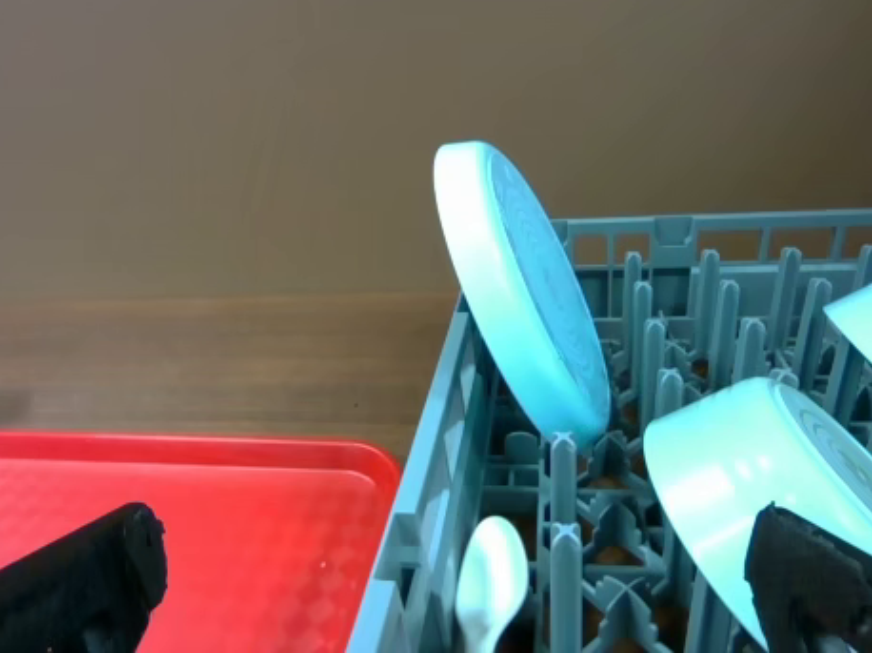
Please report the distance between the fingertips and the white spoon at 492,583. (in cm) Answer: approximately 18.1cm
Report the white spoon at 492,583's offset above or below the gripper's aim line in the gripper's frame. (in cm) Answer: down: 14.0cm
